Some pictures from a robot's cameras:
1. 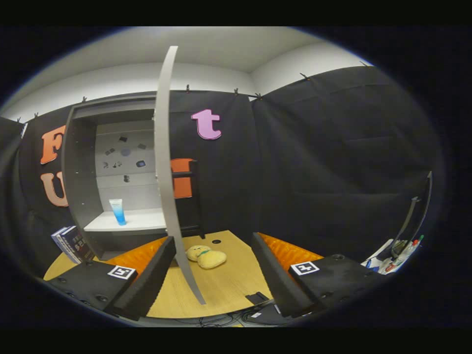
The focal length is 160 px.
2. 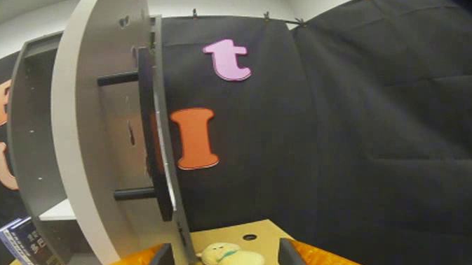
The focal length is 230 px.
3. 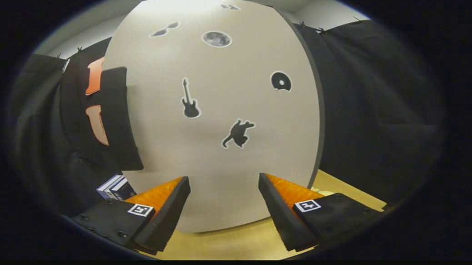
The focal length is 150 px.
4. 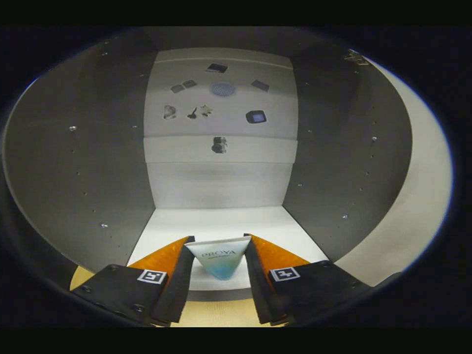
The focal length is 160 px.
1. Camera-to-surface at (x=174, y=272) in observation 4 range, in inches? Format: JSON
{"estimate_in": 3.1}
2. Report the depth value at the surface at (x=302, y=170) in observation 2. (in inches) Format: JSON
{"estimate_in": 43.7}
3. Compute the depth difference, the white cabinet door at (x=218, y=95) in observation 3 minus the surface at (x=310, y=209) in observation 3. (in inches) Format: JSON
{"estimate_in": 5.7}
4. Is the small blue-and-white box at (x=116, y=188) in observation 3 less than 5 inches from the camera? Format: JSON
{"estimate": false}
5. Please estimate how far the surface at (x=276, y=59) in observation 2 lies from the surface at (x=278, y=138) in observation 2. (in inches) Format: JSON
{"estimate_in": 18.2}
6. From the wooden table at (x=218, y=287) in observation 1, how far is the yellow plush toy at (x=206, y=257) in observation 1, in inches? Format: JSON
{"estimate_in": 7.8}
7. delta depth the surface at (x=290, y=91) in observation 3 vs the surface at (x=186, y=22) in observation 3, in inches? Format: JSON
{"estimate_in": 3.2}
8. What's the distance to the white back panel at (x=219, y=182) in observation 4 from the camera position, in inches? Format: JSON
{"estimate_in": 15.6}
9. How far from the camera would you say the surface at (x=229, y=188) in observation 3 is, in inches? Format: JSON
{"estimate_in": 11.0}
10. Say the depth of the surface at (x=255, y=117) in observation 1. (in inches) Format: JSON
{"estimate_in": 50.3}
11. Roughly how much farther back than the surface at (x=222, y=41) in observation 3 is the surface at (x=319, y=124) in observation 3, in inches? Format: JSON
{"estimate_in": 3.9}
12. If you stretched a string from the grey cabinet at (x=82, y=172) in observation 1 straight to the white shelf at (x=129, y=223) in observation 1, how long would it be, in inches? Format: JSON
{"estimate_in": 13.3}
